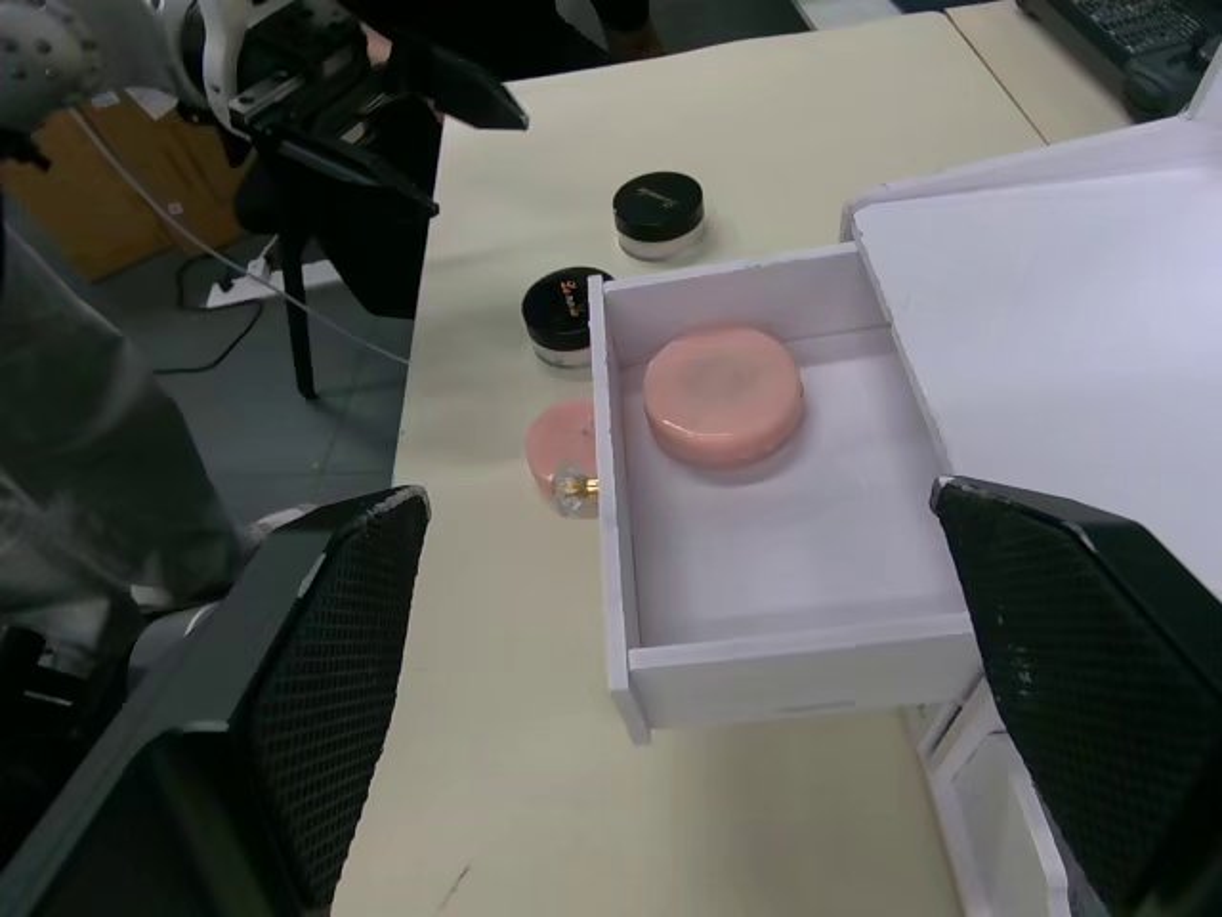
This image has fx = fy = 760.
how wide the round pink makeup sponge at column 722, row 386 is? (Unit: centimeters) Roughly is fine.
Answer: 5 cm
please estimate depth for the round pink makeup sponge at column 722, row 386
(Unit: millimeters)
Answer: 254 mm
